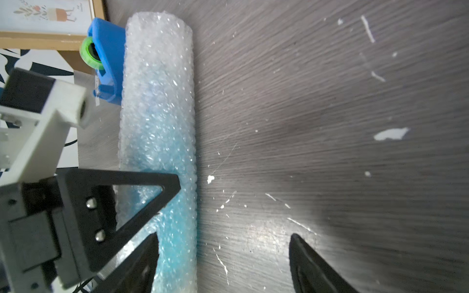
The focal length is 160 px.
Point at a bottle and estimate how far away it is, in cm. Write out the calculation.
Position in the image: (175, 228)
Edges: (118, 153), (195, 151)
Span in the image = √((195 − 118)² + (153 − 151)²) = 77 px
True span ≈ 7.4 cm
Distance = focal length × true span ÷ span in the image = 160 × 7.4 ÷ 77 = 15.4 cm
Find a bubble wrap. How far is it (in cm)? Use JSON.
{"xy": [157, 88], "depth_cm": 15.7}
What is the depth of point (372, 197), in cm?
9.2
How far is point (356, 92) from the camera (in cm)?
9.5
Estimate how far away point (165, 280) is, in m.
0.148
